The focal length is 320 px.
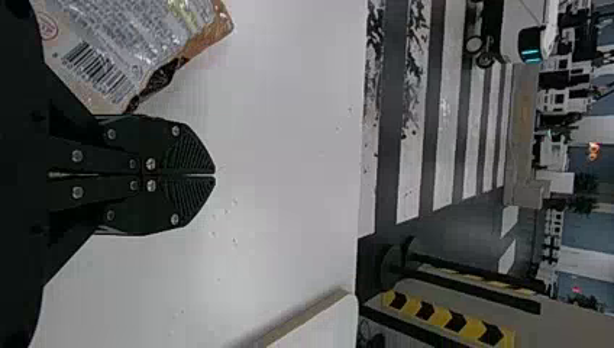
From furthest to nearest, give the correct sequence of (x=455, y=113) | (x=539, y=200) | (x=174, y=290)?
(x=539, y=200) > (x=455, y=113) > (x=174, y=290)

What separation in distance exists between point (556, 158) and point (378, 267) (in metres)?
7.545

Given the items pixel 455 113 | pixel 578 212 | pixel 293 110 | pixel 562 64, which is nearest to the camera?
pixel 293 110

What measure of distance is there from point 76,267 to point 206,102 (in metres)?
0.149

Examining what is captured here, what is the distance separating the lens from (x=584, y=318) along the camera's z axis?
6.372 ft

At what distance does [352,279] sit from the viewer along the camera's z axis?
0.460m

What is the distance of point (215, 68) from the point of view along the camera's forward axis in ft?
0.872

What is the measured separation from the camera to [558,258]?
10525mm

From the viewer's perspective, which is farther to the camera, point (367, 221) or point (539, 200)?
point (539, 200)

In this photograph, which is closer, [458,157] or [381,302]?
[381,302]

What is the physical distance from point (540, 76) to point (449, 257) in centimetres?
617.3

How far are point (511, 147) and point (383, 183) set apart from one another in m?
4.743

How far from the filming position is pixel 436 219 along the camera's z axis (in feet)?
9.621

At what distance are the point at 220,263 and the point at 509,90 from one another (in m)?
5.981

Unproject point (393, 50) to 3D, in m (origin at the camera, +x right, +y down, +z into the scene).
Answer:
(0.527, -0.796, 2.034)

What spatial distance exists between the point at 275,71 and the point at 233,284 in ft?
0.697

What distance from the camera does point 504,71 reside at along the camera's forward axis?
470.3 centimetres

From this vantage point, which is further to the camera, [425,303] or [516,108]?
[516,108]

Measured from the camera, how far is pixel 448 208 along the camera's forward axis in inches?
125.17

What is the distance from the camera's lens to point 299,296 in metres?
0.371

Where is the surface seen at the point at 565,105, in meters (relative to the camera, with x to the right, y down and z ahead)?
(5.740, -1.529, 7.056)

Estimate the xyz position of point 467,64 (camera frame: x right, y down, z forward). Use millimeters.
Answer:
(1619, -1129, 3263)

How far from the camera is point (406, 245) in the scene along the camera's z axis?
8.036ft
